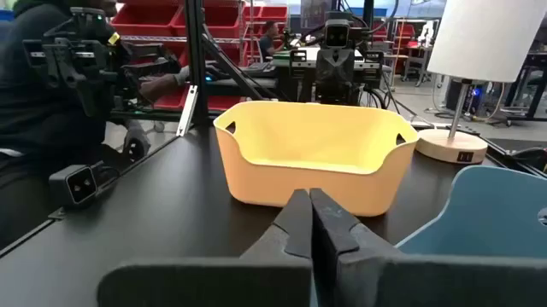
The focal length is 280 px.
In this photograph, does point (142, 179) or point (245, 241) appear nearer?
point (245, 241)

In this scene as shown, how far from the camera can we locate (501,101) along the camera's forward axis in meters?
3.558

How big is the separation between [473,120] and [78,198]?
13.909ft

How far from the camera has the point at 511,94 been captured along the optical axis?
3.570m

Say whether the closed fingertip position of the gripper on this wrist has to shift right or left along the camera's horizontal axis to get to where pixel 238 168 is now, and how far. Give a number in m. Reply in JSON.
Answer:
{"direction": "left", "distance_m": 0.062}

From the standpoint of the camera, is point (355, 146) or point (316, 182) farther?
point (355, 146)

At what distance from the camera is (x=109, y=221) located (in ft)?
1.219

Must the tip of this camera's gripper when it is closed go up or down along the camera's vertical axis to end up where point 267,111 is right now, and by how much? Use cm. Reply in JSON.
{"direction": "up", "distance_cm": 9.8}

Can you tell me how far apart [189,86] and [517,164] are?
2.598ft

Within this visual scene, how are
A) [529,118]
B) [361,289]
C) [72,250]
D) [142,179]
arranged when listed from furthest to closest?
[529,118] → [142,179] → [72,250] → [361,289]

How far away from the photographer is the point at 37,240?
0.335 metres

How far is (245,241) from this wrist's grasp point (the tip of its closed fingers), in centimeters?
25.8

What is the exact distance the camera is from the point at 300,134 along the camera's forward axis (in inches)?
20.50

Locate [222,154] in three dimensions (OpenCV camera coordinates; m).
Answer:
(-0.073, 0.000, 0.382)

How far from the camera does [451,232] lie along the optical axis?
0.271m

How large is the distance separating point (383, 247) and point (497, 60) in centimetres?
62.2

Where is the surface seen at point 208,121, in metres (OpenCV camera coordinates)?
(-0.186, -0.092, 0.762)

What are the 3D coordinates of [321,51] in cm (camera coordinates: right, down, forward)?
(8.6, -19.2, 51.3)

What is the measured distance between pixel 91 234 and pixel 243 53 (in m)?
2.112

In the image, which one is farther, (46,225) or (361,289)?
(46,225)

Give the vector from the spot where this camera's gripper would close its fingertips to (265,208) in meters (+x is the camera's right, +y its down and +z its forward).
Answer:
(-0.026, 0.061, 0.301)

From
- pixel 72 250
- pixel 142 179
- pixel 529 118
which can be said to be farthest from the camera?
pixel 529 118

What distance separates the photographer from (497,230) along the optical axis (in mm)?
274

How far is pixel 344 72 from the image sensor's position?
1.680 ft

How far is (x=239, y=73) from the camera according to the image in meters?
0.736

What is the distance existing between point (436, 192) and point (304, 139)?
0.245 metres

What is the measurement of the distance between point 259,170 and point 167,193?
0.559 ft
